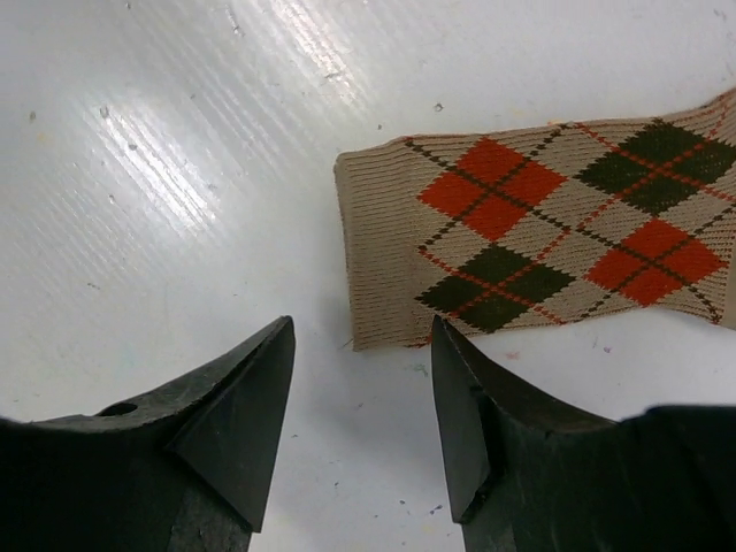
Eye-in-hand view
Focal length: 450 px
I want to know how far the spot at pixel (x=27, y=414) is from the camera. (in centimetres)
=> It's roughly 17.7 cm from the lens.
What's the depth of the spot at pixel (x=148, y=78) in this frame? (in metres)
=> Somewhere near 0.154 m.
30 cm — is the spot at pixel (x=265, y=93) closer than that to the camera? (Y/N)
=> Y.
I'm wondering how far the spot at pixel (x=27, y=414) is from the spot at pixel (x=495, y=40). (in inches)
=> I get 9.0 in.
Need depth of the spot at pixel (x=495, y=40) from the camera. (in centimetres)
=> The camera is 16.0 cm from the spot at pixel (x=495, y=40).
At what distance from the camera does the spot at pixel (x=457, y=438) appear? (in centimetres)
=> 9.9 cm from the camera.
